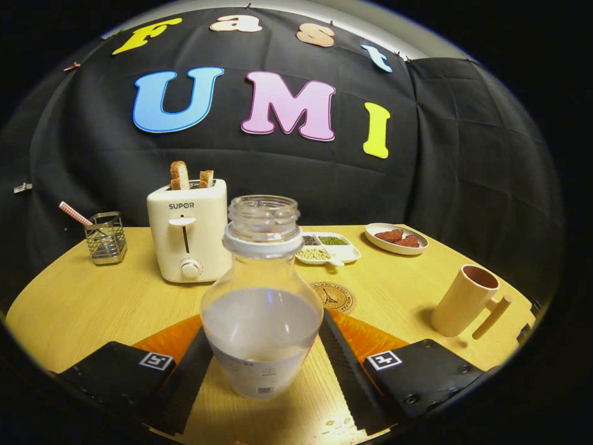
<question>Tell me how far into the scene the cream toaster at pixel column 188, row 232 sits, measured from the camera.</question>
<answer>Roughly 24.5 centimeters.</answer>
<question>Roughly how much farther back than pixel column 278, row 350 is the round brown coaster at pixel column 335, row 298?</question>
<answer>Roughly 19.3 centimeters.</answer>
<question>Under 20 centimeters from the camera, pixel column 246, row 241?</question>
<answer>Yep.</answer>
<question>What's the distance to pixel column 331, row 115 from the camera position?</question>
<answer>Roughly 65.7 centimeters.</answer>
<question>How much distance separates the camera from pixel column 277, row 123?</question>
<answer>Roughly 59.1 centimeters.</answer>
<question>What distance is pixel column 268, row 274 from the camera at?</question>
<answer>Roughly 8.8 centimeters.</answer>
<question>Depth to pixel column 141, row 145, please.</question>
<answer>Roughly 43.6 centimeters.</answer>
<question>Does pixel column 357, row 104 fall at a range of less than 120 centimeters from the camera?</question>
<answer>Yep.</answer>
